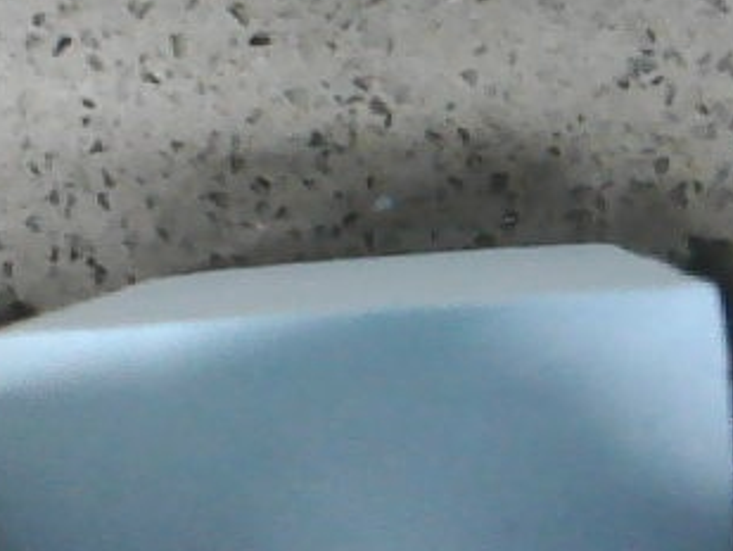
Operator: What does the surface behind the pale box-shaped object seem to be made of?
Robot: Terrazzo or speckled stone
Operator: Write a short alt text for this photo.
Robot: A close-up of a pale, box-shaped object against a grey surface.
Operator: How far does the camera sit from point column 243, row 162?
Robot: The depth is 150 mm.
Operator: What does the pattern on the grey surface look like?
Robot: It is scattered with small, irregular dark flecks.
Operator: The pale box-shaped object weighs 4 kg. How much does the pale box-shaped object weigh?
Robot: 4 kg
